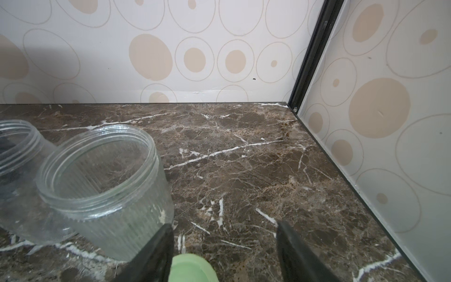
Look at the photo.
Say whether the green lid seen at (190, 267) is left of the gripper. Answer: yes
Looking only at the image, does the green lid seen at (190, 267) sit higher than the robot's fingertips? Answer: no
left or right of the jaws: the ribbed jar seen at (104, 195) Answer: left
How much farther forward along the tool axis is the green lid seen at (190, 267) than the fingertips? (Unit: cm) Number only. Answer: 3.6
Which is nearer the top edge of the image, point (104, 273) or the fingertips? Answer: the fingertips
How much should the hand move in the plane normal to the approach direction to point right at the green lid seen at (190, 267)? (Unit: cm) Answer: 3.9 to the left and 11.0 down
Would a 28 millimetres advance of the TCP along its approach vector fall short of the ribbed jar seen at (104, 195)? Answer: no
